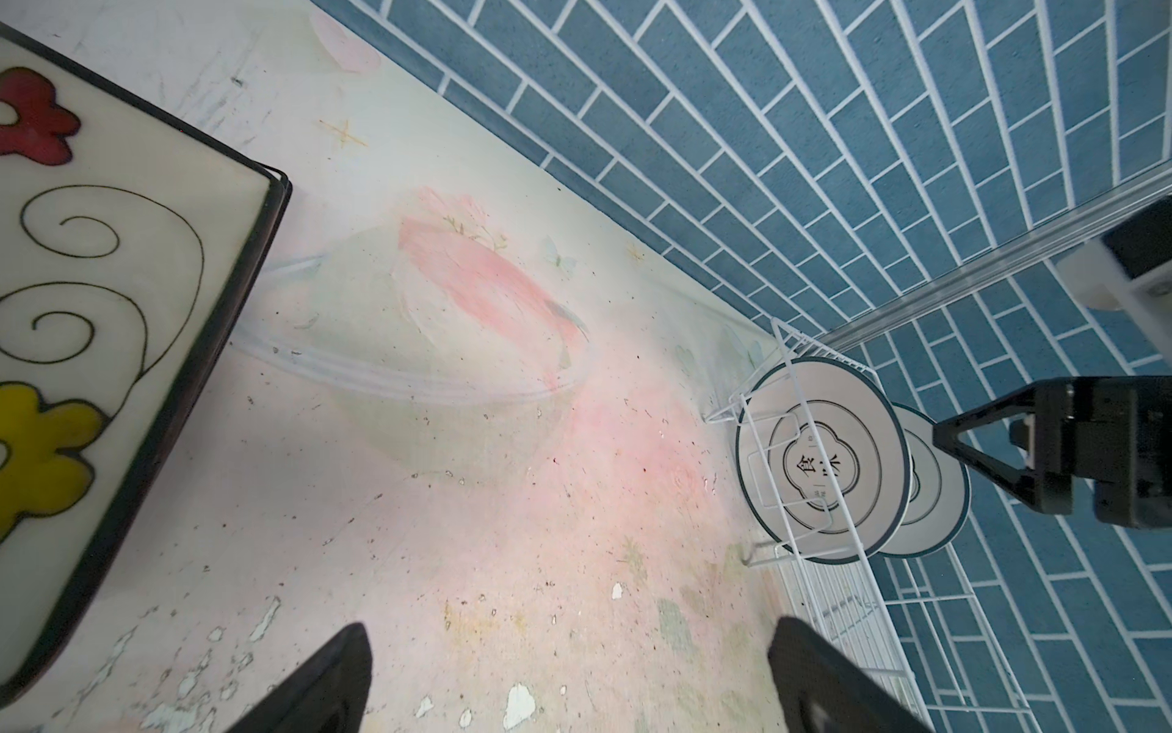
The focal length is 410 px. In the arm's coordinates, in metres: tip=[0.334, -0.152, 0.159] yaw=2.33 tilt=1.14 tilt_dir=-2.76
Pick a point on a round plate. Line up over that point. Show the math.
Round plate: pixel (852, 410)
Going straight down, the gripper lands at: (363, 656)
Gap right in the image ≈ 0.327 m
Gap up in the image ≈ 0.173 m
Image right, in the arm's axes = (cos(yaw), sin(yaw)) = (cos(2.33), sin(2.33)) = (-0.688, 0.725)
Image up, in the arm's axes = (-sin(yaw), cos(yaw)) = (-0.725, -0.688)
Move = gap right × image right + gap up × image up = 0.327 × (-0.688, 0.725) + 0.173 × (-0.725, -0.688) = (-0.350, 0.118) m
New position = tip + move = (0.334, -0.152) + (-0.350, 0.118) = (-0.016, -0.034) m
Distance to move = √((-0.350)² + 0.118²) = 0.369 m
Lined up already (within 0.02 m)? 0.369 ≥ 0.02, so no
